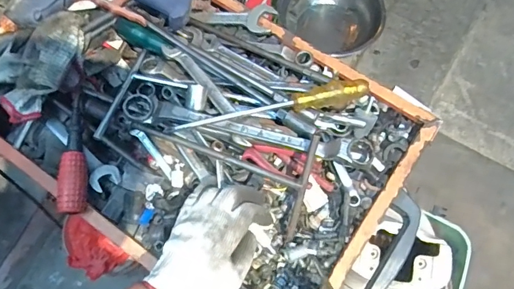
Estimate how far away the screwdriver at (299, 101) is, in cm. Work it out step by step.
Opposite edges: (173, 127), (352, 101)
Real size across the line of sight: about 20.5 cm
Size in the image = sqrt((352 - 173)^2 + (127 - 101)^2) = 181 px
Focal length: about 410 px
Distance from the camera = focal length * real size / size in the image = 410 * 20.5 / 181 = 46.4 cm
